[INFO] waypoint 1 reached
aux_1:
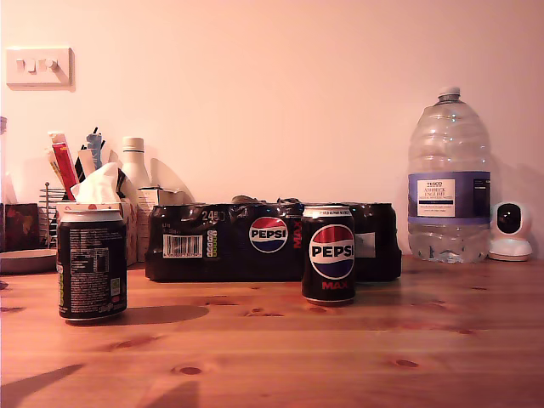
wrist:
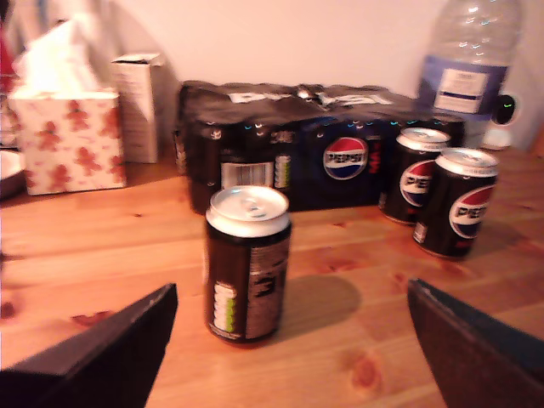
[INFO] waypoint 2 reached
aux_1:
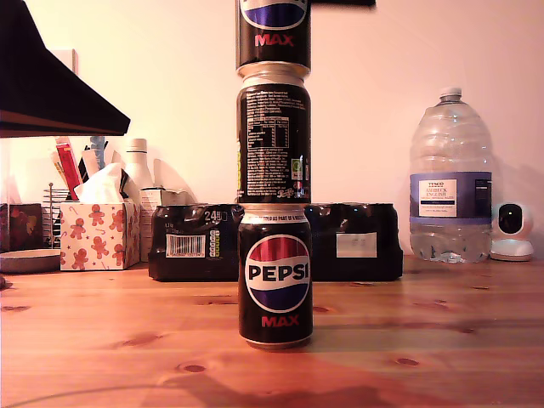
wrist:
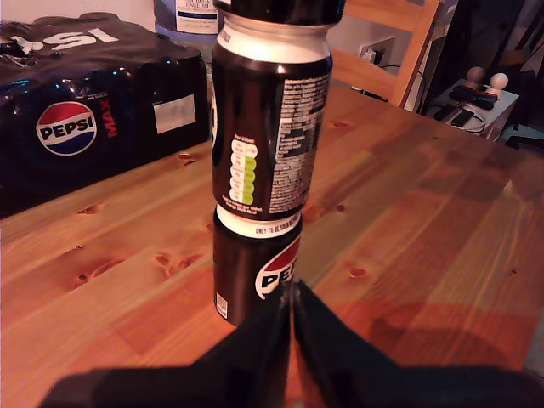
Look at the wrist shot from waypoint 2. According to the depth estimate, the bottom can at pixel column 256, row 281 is 27.4 cm from the camera.
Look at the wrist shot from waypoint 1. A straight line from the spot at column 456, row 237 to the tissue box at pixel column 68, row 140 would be 47.1 cm long.
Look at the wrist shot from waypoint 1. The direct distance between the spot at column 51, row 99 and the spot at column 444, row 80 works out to 64.0 cm.
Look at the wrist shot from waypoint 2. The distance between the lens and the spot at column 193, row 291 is 34.1 cm.
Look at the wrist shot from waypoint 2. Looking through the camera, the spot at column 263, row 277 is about 27.1 cm away.
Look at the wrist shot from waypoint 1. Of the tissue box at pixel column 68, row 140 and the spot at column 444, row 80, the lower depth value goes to the tissue box at pixel column 68, row 140.
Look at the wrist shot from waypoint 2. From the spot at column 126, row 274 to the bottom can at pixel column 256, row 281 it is 14.4 cm.
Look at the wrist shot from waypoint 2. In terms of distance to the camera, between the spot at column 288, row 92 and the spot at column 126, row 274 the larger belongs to the spot at column 126, row 274.
